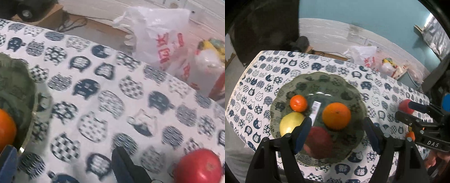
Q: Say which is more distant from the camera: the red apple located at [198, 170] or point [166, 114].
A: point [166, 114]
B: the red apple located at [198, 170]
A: A
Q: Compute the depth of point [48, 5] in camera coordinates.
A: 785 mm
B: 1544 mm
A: A
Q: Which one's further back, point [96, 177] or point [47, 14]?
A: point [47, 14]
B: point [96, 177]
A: A
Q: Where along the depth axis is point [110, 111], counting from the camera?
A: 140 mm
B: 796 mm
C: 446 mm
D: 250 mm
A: D
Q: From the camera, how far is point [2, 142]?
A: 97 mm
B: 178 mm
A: B
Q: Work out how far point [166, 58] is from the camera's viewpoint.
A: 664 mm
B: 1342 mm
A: A
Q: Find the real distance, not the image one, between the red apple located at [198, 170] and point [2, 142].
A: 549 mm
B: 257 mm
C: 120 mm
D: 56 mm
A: B
